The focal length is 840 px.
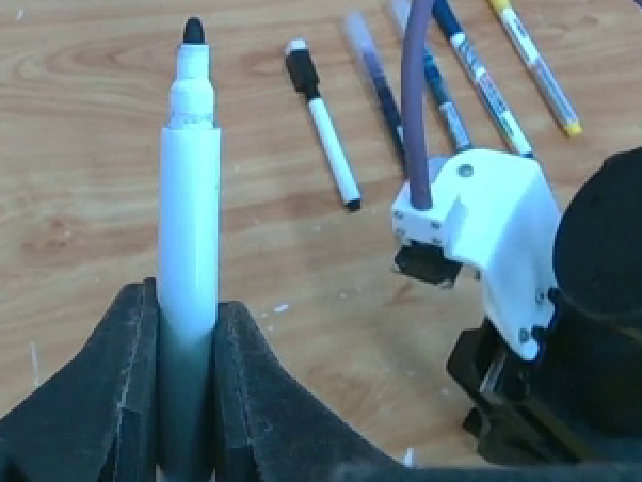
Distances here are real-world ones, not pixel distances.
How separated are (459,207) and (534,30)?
0.331 metres

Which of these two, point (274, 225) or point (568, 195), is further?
point (568, 195)

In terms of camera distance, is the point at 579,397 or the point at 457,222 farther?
the point at 579,397

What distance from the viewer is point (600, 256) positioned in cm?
26.1

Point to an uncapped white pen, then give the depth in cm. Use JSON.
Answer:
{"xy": [186, 222], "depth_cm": 12.3}

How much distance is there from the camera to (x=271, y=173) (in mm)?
475

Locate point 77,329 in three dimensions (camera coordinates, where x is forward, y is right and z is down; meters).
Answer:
(0.395, -0.118, 0.043)

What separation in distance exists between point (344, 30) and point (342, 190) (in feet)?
0.394

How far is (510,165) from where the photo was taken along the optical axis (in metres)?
0.334

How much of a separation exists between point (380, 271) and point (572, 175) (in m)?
0.169

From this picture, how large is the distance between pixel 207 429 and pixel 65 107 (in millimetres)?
347

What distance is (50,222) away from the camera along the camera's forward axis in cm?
40.9

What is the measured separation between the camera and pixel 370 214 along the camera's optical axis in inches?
19.39

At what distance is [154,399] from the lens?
0.125m

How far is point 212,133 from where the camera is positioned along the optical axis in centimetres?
12.2

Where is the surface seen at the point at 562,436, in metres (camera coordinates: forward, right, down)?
(0.354, 0.095, 0.078)

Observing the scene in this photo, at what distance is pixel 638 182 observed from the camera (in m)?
0.261
